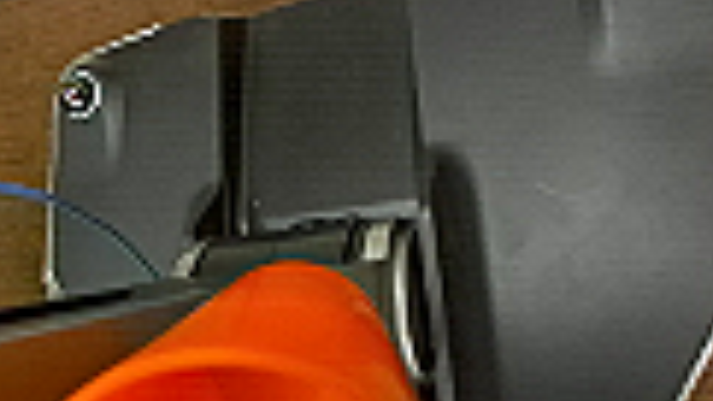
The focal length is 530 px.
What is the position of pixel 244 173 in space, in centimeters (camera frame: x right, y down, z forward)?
(-11.0, -2.6, 51.7)

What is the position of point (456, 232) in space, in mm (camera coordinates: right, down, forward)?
(74, 24, 399)

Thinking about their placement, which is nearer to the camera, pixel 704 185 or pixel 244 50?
pixel 704 185

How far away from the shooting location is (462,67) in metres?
0.426

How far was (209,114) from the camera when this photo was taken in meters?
0.509

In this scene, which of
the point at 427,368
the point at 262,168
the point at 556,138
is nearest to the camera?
the point at 427,368

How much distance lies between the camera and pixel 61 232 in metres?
0.560

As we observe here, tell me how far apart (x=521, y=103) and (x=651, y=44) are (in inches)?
3.66

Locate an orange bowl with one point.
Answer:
[238,386]

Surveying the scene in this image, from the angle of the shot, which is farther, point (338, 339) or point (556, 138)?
point (556, 138)

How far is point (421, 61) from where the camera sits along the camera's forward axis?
1.436 ft

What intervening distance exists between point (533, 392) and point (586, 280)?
84mm

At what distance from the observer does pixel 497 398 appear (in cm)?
37.1

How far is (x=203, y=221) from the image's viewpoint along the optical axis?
1.585 ft

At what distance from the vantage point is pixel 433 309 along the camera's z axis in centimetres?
36.1

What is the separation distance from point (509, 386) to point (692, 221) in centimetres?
16.1

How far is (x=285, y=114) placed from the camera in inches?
20.49

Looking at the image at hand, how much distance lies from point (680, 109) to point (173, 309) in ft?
1.168
